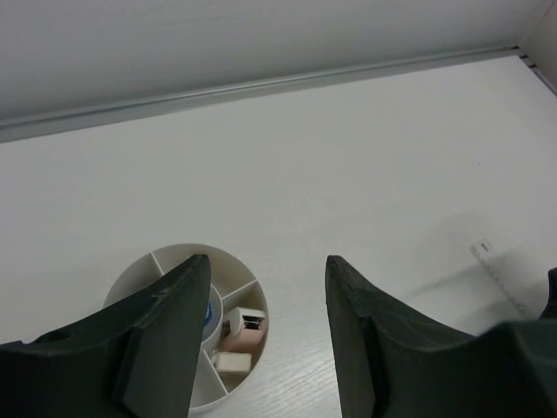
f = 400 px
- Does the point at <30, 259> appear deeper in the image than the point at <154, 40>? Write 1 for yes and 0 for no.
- 0
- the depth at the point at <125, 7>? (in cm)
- About 50.3 cm.
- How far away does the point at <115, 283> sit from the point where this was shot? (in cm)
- About 35.2 cm.
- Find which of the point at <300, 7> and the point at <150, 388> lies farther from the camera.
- The point at <300, 7>.
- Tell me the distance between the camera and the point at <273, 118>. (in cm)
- About 60.7 cm.
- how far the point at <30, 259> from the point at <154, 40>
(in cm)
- About 33.2 cm.
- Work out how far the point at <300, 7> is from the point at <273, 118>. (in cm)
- About 17.2 cm.
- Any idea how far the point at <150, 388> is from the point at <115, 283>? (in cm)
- About 29.4 cm.
